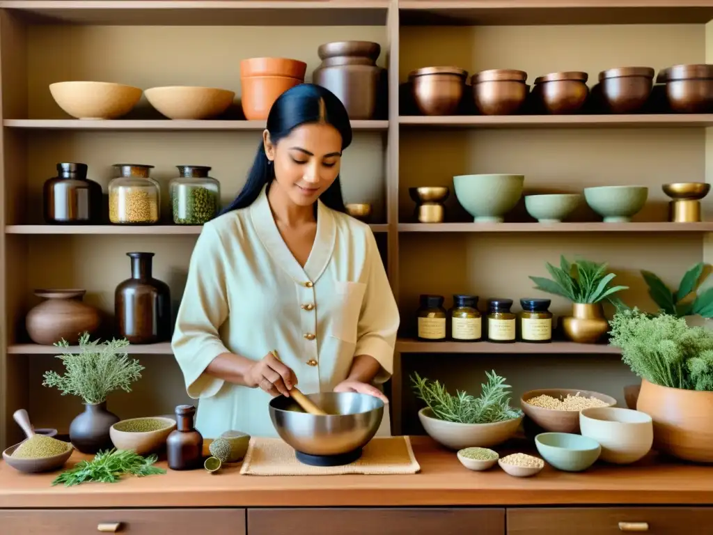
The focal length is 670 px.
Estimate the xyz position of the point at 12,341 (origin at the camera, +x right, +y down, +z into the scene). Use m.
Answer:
(-1.26, 0.27, 2.47)

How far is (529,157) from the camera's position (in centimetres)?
271

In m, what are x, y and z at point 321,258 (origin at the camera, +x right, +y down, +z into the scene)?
(-0.11, -0.03, 2.05)

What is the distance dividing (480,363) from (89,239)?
1660 mm

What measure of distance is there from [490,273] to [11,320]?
72.0 inches

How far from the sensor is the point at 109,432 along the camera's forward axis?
1.72m

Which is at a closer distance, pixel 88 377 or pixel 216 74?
pixel 88 377

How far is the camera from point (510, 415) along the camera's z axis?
1788 mm

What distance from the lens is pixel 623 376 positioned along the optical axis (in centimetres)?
276

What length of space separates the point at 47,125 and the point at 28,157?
33cm

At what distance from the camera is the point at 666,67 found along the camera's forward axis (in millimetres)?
2668

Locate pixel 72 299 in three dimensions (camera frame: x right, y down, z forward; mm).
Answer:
(-1043, 116, 2473)

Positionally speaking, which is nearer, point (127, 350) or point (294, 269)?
point (294, 269)

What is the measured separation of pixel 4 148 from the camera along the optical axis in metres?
2.41

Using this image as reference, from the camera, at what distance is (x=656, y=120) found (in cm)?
241

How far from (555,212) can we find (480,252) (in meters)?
0.38

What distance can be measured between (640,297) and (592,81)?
884 mm

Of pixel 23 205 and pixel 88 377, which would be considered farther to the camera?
pixel 23 205

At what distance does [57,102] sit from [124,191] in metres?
0.42

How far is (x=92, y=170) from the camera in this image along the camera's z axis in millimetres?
2682

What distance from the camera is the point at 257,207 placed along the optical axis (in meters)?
2.06
